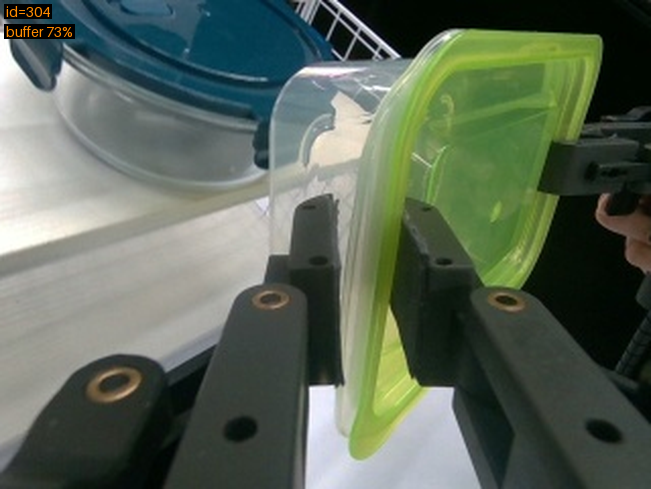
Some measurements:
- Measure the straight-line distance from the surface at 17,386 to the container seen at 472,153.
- approx. 13.0 in
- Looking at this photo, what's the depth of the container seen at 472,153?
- approx. 6.7 in
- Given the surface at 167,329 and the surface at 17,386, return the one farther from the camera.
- the surface at 167,329
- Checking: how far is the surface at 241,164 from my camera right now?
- approx. 9.5 in
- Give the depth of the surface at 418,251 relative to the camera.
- approx. 3.4 in
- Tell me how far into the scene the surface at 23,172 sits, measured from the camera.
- approx. 7.8 in
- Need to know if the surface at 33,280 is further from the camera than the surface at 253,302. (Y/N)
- Y
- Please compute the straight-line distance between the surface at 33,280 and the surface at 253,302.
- approx. 14.2 in
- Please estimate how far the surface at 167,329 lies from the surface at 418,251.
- approx. 13.4 in
